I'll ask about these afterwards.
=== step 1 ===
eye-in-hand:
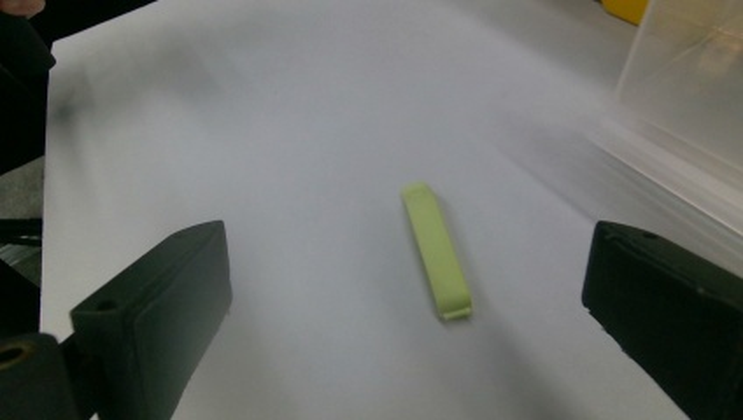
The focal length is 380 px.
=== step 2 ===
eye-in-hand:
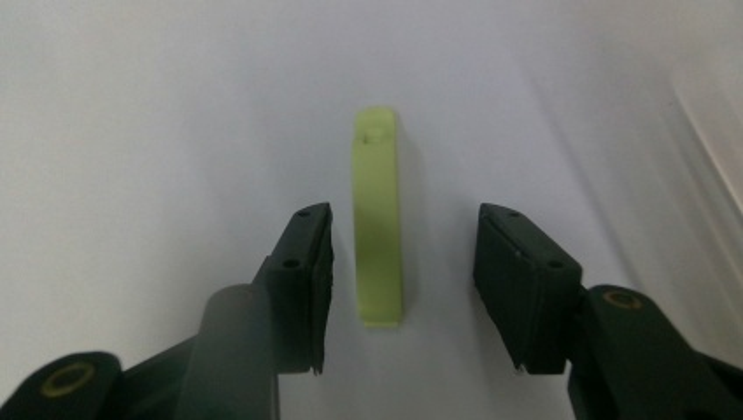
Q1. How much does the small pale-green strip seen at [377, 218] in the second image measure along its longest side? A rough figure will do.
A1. 0.07 m

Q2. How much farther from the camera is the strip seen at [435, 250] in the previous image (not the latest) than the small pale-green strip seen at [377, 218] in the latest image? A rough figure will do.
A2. 0.05 m

